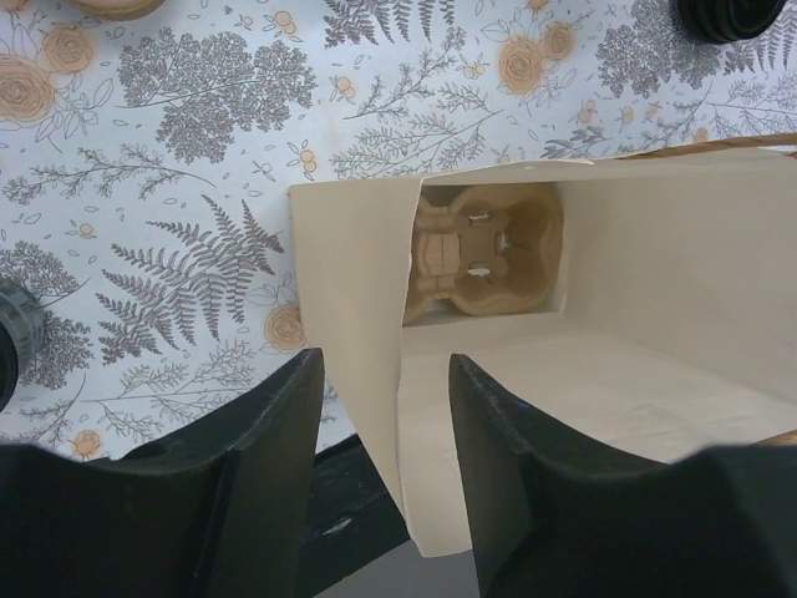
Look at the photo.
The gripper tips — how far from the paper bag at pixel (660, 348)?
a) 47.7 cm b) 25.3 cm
b) 25.3 cm
